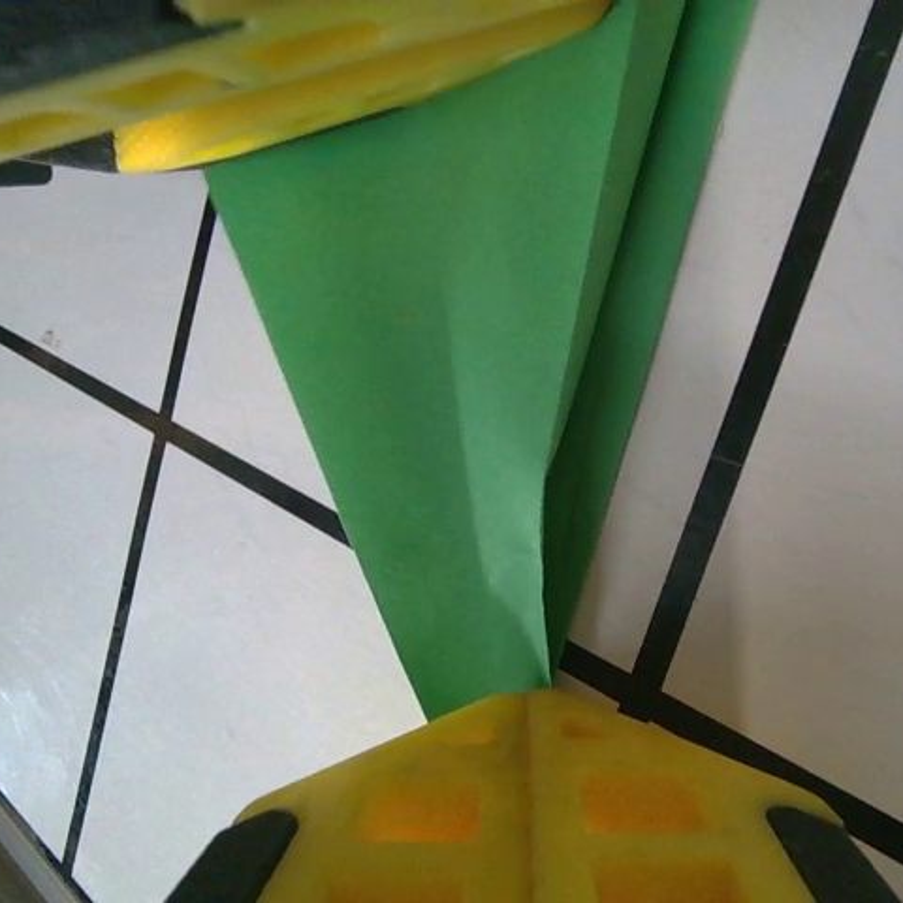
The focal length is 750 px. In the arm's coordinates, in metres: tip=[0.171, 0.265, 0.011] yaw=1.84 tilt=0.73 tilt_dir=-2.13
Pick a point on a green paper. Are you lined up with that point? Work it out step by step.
Green paper: at (429, 254)
Where the gripper would land, going straight down: (541, 726)
Error right in the picture ≈ -0.010 m
Error up in the picture ≈ 0.062 m
Picture right, in the arm's axes = (cos(yaw), sin(yaw)) = (cos(1.84), sin(1.84)) = (-0.266, 0.964)
Picture up, in the arm's axes = (-sin(yaw), cos(yaw)) = (-0.964, -0.266)
Move = error right × picture right + error up × picture up = -0.010 × (-0.266, 0.964) + 0.062 × (-0.964, -0.266) = (-0.057, -0.026) m
New position = tip + move = (0.171, 0.265) + (-0.057, -0.026) = (0.114, 0.239) m
Length of the move = √((-0.057)² + (-0.026)²) = 0.063 m
Lined up (within 0.02 m)? 0.063 ≥ 0.02, so no
